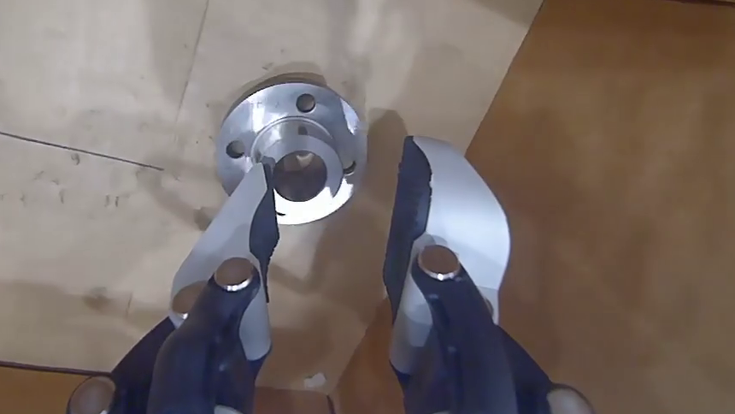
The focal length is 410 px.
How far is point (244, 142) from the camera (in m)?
0.147
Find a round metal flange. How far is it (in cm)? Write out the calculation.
Position in the image: (294, 125)
Endpoints: (229, 112), (356, 185)
Span in the image = √((356 - 229)² + (185 - 112)²) = 146 px
Real span ≈ 5.4 cm
Depth = focal length × real span / span in the image = 410 × 5.4 / 146 = 15.2 cm
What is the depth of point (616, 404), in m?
0.099
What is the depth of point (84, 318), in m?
0.172
